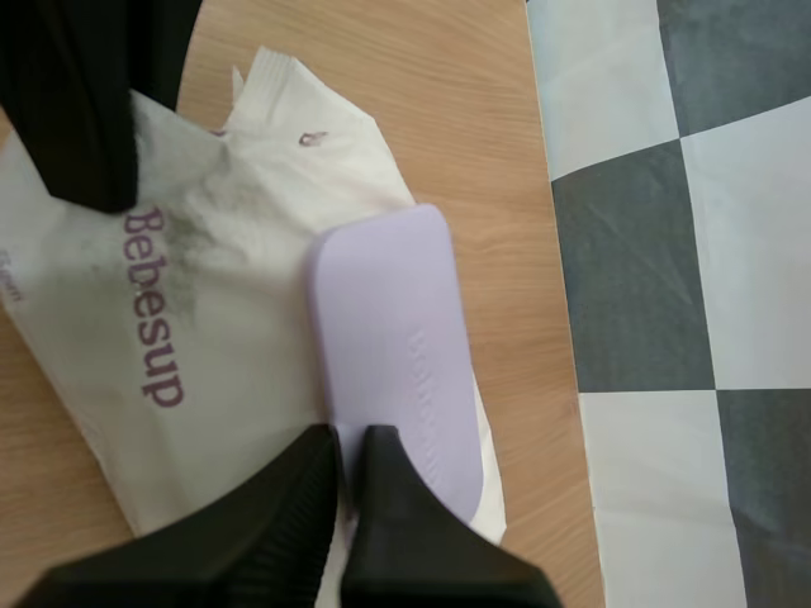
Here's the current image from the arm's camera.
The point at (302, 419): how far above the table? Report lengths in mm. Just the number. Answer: 86
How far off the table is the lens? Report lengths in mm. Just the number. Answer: 194
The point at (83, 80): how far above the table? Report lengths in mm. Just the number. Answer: 90
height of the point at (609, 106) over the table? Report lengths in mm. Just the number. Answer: 48
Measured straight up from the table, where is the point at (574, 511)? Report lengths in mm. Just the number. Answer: 0
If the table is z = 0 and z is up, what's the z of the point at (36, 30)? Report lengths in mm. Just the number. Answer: 93
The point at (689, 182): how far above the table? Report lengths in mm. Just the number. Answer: 87
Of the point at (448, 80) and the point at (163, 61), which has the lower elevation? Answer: point at (448, 80)
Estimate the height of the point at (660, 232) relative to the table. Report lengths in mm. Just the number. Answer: 66
